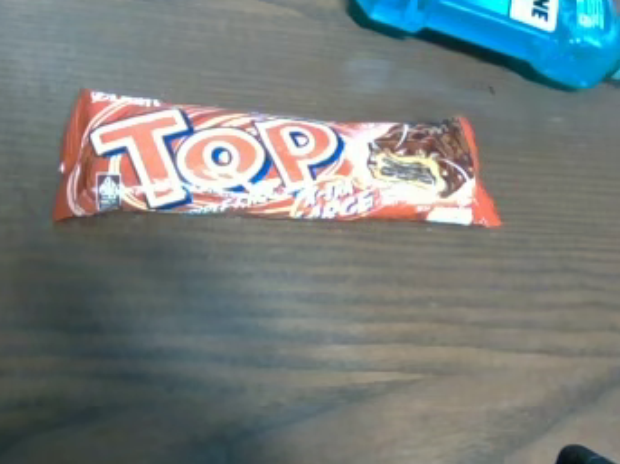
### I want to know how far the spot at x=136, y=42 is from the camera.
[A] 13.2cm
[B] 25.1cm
B

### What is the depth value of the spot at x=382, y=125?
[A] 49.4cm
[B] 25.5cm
B

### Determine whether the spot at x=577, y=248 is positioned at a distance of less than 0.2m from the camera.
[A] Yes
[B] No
B

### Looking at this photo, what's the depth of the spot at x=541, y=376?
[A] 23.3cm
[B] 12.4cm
A

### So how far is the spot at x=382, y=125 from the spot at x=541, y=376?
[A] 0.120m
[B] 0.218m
A

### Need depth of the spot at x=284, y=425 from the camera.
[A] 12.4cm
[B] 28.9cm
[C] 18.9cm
C

